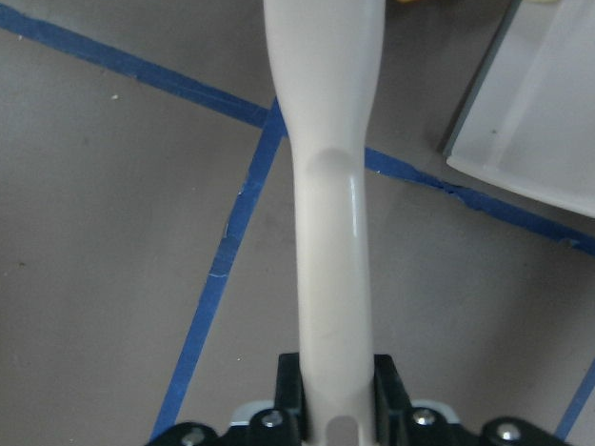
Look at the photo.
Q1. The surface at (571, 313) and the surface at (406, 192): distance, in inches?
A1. 5.0

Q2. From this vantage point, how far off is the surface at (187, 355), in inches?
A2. 9.4

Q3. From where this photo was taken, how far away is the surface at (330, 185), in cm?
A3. 14.1

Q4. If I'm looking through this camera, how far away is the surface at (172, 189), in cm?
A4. 21.9

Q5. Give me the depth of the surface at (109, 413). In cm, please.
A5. 24.1

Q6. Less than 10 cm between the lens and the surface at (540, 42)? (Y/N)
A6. N

